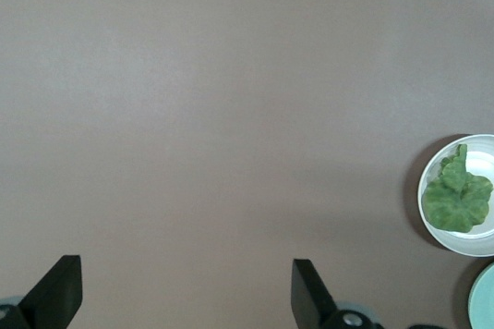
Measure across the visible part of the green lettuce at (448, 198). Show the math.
True size: about 11.0 cm
Edges: (424, 215), (481, 176)
Size in the image = sqrt((481 - 424)^2 + (215 - 176)^2) = 69 px
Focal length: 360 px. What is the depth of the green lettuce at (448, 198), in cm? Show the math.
Distance from the camera = focal length * true size / size in the image = 360 * 11.0 / 69 = 57.4 cm
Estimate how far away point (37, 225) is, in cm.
64.0
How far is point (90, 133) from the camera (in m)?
0.62
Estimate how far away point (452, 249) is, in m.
0.58
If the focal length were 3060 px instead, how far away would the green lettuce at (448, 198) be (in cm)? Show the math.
Distance from the camera = focal length * true size / size in the image = 3060 * 11.0 / 69 = 487.8 cm
